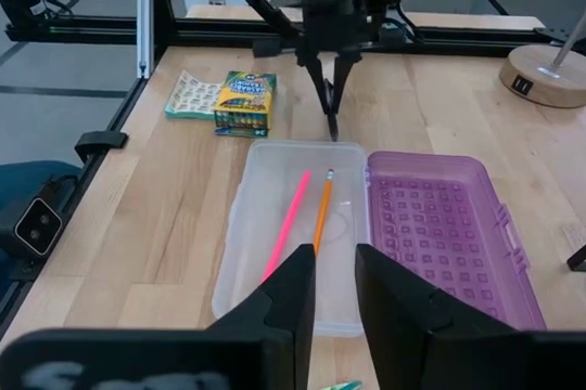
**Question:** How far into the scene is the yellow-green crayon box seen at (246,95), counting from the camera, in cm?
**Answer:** 48.2

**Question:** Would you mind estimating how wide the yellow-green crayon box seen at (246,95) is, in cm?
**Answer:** 7.1

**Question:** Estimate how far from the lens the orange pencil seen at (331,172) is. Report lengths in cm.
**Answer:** 41.9

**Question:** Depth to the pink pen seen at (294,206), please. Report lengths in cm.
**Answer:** 38.7

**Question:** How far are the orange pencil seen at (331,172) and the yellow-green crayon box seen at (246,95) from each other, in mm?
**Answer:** 168

